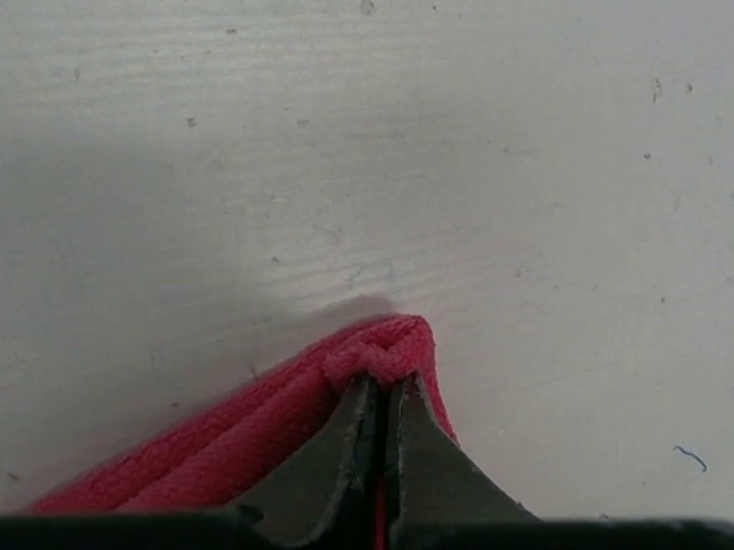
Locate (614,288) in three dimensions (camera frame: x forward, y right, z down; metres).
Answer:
(0.191, 0.078, 0.004)

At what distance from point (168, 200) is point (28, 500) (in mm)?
67

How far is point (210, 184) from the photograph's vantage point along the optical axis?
0.136 metres

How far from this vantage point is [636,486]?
211 mm

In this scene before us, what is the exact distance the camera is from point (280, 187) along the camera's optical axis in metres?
0.142

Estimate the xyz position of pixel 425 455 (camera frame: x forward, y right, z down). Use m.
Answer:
(0.093, 0.009, 0.027)

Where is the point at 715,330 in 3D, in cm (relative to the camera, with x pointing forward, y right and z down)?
(21.5, 12.6, 2.0)

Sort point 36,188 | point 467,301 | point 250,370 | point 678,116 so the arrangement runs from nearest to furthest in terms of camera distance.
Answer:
point 36,188
point 250,370
point 467,301
point 678,116

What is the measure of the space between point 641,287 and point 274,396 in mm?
123

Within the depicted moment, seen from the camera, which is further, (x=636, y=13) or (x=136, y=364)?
(x=636, y=13)

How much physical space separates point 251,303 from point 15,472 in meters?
0.057

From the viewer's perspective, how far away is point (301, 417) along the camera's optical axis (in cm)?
14.4

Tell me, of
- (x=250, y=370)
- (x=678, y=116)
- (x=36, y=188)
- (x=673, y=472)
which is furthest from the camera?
(x=673, y=472)

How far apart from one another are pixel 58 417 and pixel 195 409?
0.027m

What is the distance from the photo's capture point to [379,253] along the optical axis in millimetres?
155

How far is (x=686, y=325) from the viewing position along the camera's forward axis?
20.8 centimetres

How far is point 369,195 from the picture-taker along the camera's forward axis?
152 mm

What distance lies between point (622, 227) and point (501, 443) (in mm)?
75

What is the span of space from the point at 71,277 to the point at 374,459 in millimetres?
72

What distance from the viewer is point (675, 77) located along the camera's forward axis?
0.187 m

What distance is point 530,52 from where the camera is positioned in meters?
0.163

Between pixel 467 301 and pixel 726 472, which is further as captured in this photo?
pixel 726 472

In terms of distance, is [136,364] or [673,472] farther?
[673,472]
